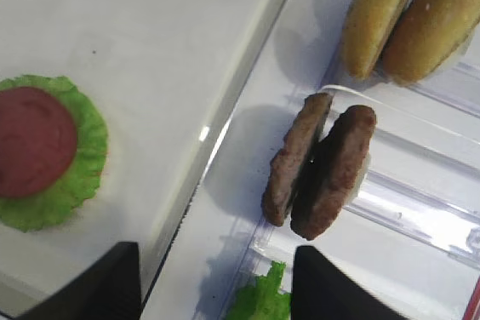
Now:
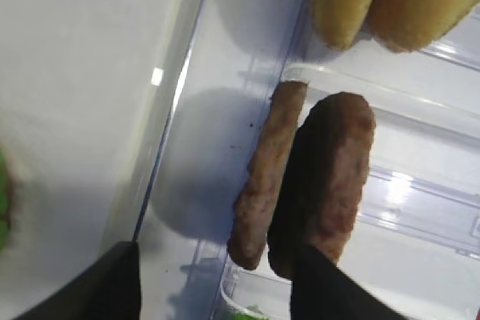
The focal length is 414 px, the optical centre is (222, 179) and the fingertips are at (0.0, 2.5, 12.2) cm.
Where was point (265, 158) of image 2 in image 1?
[296, 131]
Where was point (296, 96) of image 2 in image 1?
[323, 98]
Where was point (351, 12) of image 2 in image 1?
[366, 49]
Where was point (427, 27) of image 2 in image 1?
[419, 64]
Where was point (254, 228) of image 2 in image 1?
[283, 178]
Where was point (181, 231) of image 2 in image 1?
[224, 209]
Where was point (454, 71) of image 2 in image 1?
[452, 113]
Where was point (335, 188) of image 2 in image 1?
[343, 158]
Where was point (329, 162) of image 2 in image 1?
[341, 143]
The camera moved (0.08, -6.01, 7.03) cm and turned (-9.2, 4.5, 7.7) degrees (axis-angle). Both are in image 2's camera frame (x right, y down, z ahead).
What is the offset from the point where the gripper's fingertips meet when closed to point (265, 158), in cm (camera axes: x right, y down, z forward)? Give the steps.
In image 1: (296, 131)
Lens distortion: small
With the camera's turn undone = (296, 131) rotated by (9.2, -4.5, -7.7) degrees = (253, 55)
Disparity in y = 55 - 158 = -103 px
Pixels from centre = 55 - 179 = -124 px
Depth = (focal length * move down - pixels from centre * move ahead) / disparity = (414 * (-6.01) - (-124) * 7.03) / (-103) = (-2488.14 - (-871.72)) / (-103) = -1616.42 / (-103) = 15.7 cm
Right of the camera = (x - centre x) * depth / focal length = (265 - 222) * 15.7 / 414 = 1.6 cm
Down from the camera = (y - centre y) * depth / focal length = (158 - 179) * 15.7 / 414 = -0.8 cm
Offset = (right, down, depth) - fingertips = (1.6, -0.8, 15.7) - (0.0, 2.5, 12.2) = (1.6, -3.3, 3.5) cm
Between the fingers? no
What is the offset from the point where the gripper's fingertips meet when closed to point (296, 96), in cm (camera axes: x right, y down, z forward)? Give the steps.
In image 1: (323, 98)
Lens distortion: small
With the camera's turn undone = (323, 98) rotated by (9.2, -4.5, -7.7) degrees = (277, 17)
Disparity in y = 17 - 96 = -79 px
Pixels from centre = 17 - 179 = -162 px
Depth = (focal length * move down - pixels from centre * move ahead) / disparity = (414 * (-6.01) - (-162) * 7.03) / (-79) = (-2488.14 - (-1138.86)) / (-79) = -1349.28 / (-79) = 17.1 cm
Right of the camera = (x - centre x) * depth / focal length = (296 - 222) * 17.1 / 414 = 3.1 cm
Down from the camera = (y - centre y) * depth / focal length = (96 - 179) * 17.1 / 414 = -3.4 cm
Offset = (right, down, depth) - fingertips = (3.1, -3.4, 17.1) - (0.0, 2.5, 12.2) = (3.1, -5.9, 4.9) cm
Between the fingers? no
